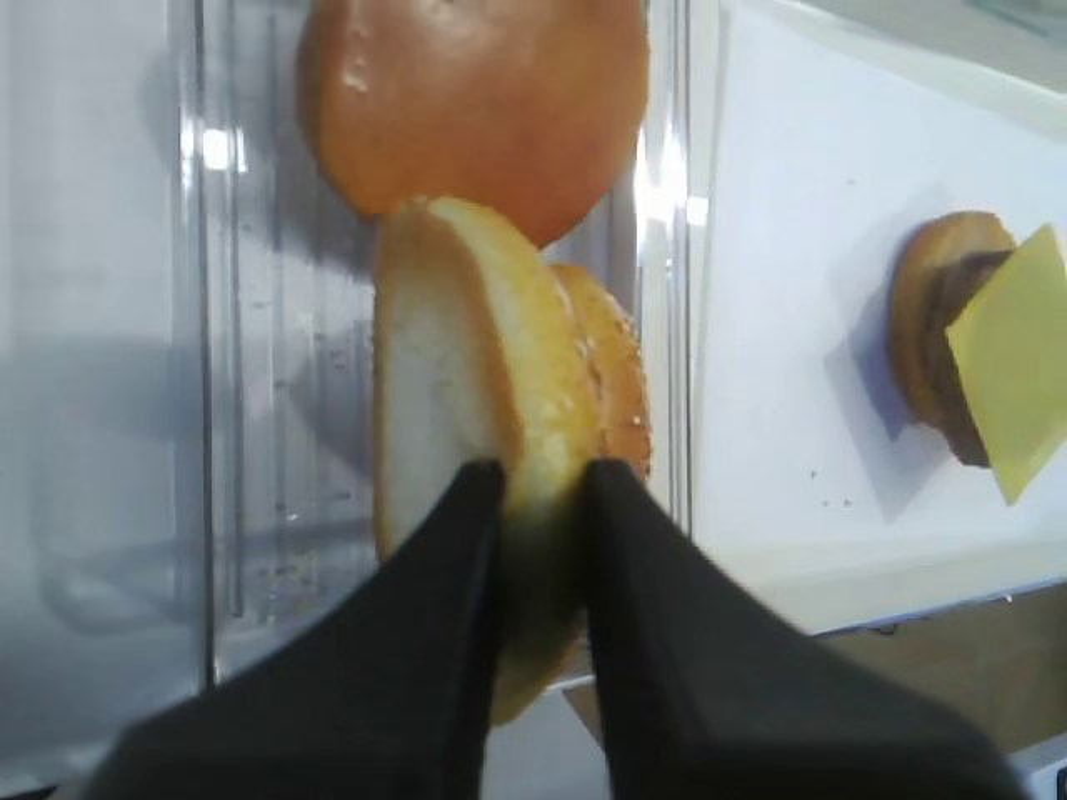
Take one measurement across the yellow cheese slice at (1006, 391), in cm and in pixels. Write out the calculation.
Physical span ≈ 9.8 cm
Edge pixels: (1006, 260), (1006, 502)
Span in pixels = 502 - 260 = 242 px
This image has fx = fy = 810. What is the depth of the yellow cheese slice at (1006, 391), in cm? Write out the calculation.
Distance = focal length · physical span / span in pixels = 810 · 9.8 / 242 = 32.8 cm
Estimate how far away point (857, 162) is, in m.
0.347
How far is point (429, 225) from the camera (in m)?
0.128
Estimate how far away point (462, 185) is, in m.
0.216
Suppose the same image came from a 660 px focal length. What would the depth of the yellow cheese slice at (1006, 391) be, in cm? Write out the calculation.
Distance = focal length · physical span / span in pixels = 660 · 9.8 / 242 = 26.7 cm
